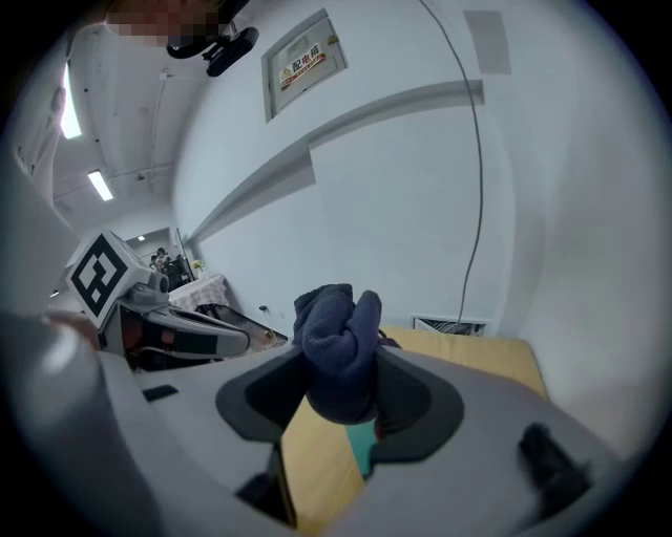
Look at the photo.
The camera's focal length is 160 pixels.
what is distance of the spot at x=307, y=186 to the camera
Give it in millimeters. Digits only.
781

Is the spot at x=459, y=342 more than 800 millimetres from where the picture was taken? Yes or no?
No

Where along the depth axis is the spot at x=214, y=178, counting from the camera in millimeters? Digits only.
1052

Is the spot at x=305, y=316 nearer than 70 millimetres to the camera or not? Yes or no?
No

